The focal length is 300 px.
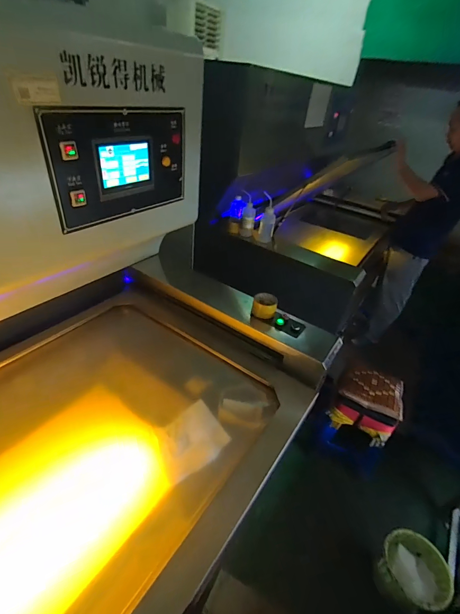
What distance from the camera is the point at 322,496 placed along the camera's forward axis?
1.68 metres

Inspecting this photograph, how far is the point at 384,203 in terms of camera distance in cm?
241.2

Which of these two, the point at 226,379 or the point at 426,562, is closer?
the point at 226,379

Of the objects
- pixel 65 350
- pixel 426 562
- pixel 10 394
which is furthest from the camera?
pixel 426 562

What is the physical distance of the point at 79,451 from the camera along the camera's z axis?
3.121 feet

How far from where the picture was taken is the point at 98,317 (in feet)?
3.69

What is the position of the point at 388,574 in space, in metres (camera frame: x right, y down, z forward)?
(0.612, 1.036, 1.129)

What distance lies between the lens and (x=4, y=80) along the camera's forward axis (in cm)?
56.3

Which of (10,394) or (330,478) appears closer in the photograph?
(10,394)

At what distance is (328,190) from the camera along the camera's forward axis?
2.63 m

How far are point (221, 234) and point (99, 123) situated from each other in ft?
3.41

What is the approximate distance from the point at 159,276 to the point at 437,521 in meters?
1.77

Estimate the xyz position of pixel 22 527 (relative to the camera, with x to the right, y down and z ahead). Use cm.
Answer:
(-57.7, 61.6, 80.6)

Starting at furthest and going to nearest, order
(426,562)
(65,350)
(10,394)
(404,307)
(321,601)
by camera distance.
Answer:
(404,307) > (321,601) > (426,562) > (65,350) > (10,394)

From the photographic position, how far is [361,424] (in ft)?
4.86

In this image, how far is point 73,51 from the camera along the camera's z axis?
61.4 centimetres

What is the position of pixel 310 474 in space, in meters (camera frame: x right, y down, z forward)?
(0.469, 0.976, 1.714)

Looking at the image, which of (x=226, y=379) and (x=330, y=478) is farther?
(x=330, y=478)

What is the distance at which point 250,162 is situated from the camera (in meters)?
1.77

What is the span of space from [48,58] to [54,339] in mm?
775

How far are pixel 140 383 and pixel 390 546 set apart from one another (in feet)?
4.13

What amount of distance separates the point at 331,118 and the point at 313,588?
9.252 ft

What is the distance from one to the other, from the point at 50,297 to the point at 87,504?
66.1 centimetres
